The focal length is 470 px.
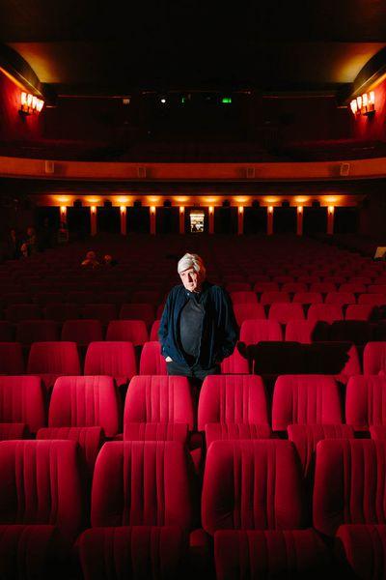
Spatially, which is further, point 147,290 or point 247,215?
point 247,215

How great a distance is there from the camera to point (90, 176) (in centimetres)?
1989

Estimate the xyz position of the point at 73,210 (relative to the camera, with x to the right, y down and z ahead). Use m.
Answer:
(-5.51, -3.68, 21.61)

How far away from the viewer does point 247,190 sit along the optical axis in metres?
20.9

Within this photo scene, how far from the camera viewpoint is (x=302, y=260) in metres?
12.1

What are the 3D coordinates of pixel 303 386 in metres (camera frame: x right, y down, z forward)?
(0.81, 0.70, 3.43)

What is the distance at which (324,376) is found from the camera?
11.3ft

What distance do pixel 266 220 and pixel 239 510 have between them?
20404 mm

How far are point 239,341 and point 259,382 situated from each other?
198 centimetres

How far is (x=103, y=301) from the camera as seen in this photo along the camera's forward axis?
24.0ft

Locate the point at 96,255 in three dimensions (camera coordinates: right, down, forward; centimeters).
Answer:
(-298, -106, 1450)

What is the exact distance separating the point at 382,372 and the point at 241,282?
482 cm

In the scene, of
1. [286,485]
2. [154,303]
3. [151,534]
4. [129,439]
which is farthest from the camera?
[154,303]

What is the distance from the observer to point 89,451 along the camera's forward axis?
272 cm

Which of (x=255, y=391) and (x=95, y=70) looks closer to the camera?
(x=255, y=391)

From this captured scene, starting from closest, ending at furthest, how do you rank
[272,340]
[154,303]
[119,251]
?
[272,340]
[154,303]
[119,251]

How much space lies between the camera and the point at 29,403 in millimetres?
3438

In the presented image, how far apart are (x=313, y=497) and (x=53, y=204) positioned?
20250mm

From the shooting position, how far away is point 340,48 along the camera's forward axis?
54.7ft

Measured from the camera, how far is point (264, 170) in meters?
20.1

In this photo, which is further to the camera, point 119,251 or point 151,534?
point 119,251

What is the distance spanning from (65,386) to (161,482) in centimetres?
135

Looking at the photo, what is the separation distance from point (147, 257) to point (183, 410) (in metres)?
10.2
